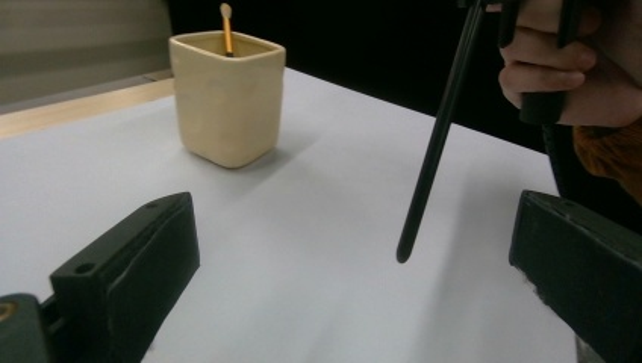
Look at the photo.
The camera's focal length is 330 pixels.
Can you tell me whether the cup at [227, 86] or the makeup brush at [227, 47] is closer to the camera? Answer: the cup
Judging from the image, how far is the cup at [227, 86] from the makeup brush at [227, 47] in centimetres? Answer: about 7.8 centimetres
What does the cup at [227, 86] measure across in centimetres? Answer: about 9.5 centimetres
